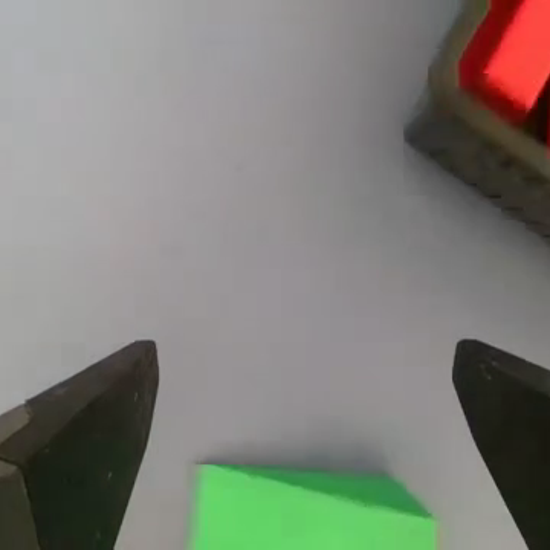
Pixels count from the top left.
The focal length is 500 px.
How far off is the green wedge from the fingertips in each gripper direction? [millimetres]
3 mm to the right; 48 mm down; 7 mm forward
